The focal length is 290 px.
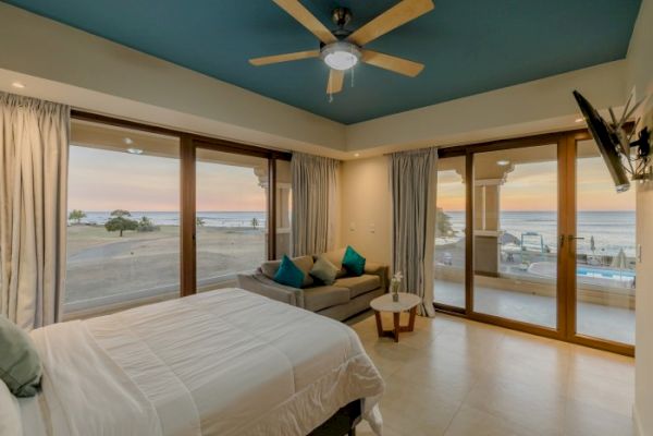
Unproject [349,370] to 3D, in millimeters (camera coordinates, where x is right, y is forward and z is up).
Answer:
(143, 1774, -930)

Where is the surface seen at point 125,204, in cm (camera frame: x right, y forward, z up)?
(-224, 324, 15)

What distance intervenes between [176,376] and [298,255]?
126 inches

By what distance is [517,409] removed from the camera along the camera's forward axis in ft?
7.08

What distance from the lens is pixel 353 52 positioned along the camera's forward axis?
193 centimetres

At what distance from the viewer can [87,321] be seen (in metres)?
1.97

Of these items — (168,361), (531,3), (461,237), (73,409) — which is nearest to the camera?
(73,409)

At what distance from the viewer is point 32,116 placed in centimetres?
245

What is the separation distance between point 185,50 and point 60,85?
38.1 inches

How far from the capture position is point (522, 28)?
2121 mm

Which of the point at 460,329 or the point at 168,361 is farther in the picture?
the point at 460,329

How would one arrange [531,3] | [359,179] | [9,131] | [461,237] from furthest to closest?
1. [359,179]
2. [461,237]
3. [9,131]
4. [531,3]

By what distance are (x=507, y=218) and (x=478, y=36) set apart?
2.46 meters

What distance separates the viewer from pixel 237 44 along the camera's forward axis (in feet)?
7.74

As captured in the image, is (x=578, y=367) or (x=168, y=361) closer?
(x=168, y=361)

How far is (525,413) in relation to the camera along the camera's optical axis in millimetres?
2113

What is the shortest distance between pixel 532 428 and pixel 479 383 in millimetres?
521

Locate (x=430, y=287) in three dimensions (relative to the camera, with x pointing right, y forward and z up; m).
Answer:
(1.49, 4.15, -0.99)

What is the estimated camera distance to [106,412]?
1.10m

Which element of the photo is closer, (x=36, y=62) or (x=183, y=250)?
(x=36, y=62)

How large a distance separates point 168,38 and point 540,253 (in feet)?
14.8

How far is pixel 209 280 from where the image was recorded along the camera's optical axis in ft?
12.7

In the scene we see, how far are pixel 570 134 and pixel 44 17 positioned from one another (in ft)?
16.2
